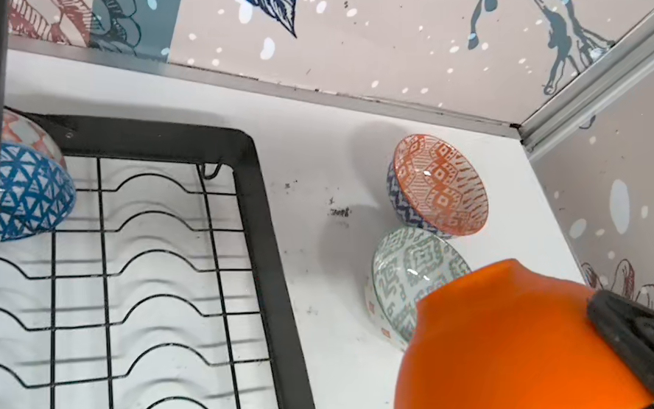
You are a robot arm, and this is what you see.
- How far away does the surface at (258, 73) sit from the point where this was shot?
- The camera sees the surface at (258, 73) at a depth of 0.605 m.
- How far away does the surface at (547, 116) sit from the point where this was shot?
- The camera sees the surface at (547, 116) at a depth of 0.793 m.
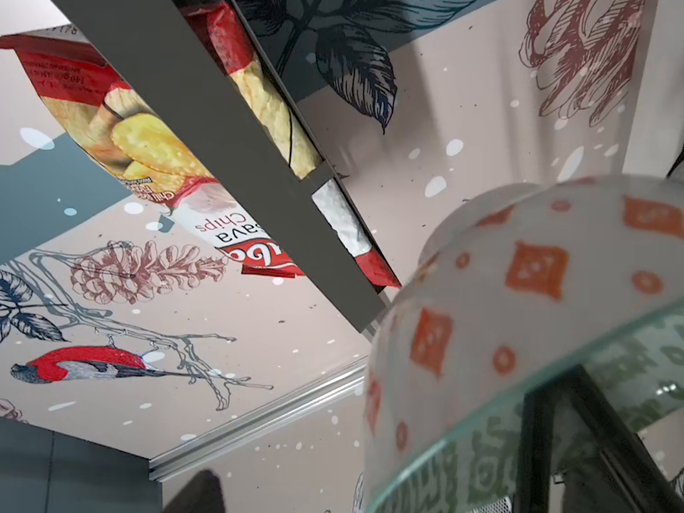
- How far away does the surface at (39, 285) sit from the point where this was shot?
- The camera sees the surface at (39, 285) at a depth of 0.550 m.
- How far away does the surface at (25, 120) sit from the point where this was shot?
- The camera sees the surface at (25, 120) at a depth of 0.399 m.
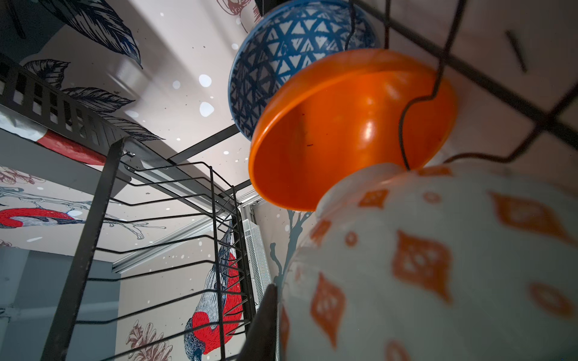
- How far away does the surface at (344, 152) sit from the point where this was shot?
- The camera sees the surface at (344, 152) at a depth of 0.156 m.
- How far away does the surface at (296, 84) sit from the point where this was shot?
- The camera sees the surface at (296, 84) at a depth of 0.085 m.
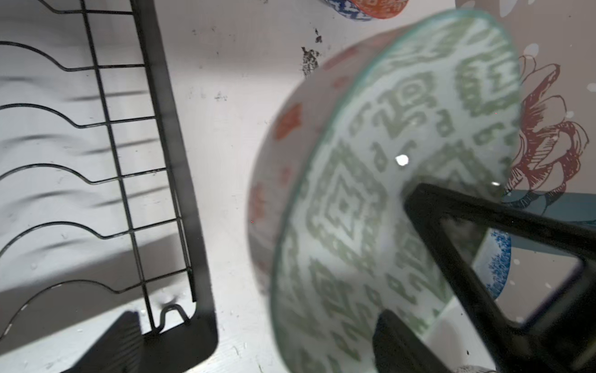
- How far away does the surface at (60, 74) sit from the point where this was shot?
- The camera sees the surface at (60, 74) at a depth of 0.178 m.
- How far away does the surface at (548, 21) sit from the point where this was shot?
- The camera sees the surface at (548, 21) at a depth of 0.452 m.
